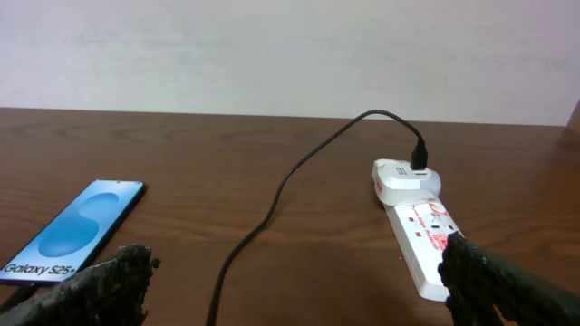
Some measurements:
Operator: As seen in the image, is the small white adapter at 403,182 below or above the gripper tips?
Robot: Above
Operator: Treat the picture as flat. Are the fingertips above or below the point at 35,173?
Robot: Below
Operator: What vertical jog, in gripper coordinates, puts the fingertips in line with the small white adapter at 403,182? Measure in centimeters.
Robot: Down: 8.7cm
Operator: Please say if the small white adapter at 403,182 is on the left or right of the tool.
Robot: Right
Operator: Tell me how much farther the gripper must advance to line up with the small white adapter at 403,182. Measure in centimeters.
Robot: About 21.9cm
